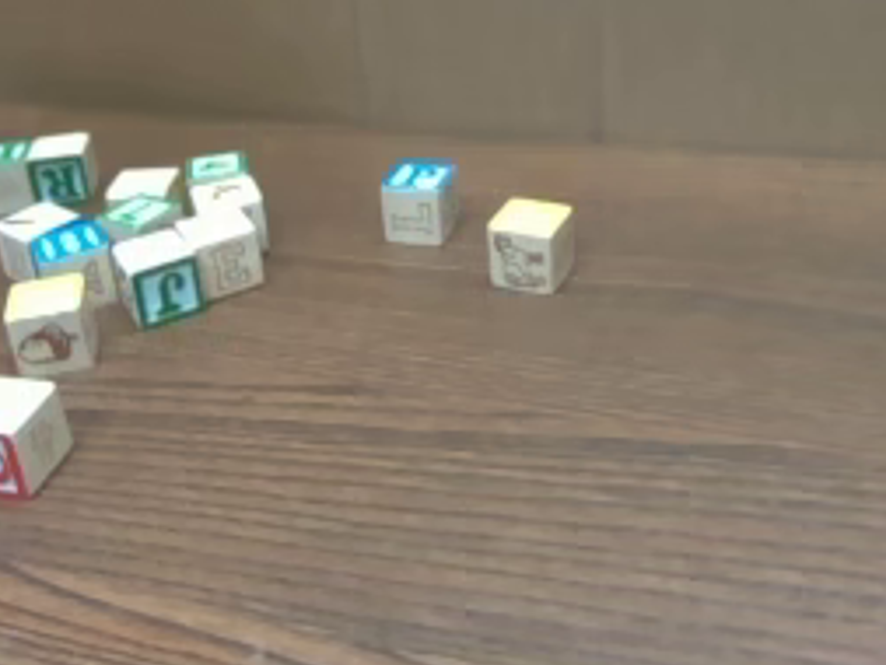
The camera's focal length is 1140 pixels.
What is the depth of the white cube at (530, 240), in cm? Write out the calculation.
True size ~ 4.0 cm
Edge pixels: (530, 201), (530, 292)
Apparent size = 292 - 201 = 91 px
Distance from the camera = focal length * true size / apparent size = 1140 * 4.0 / 91 = 50.1 cm
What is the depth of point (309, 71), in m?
0.704
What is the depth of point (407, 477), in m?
0.396
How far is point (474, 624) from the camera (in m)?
0.335
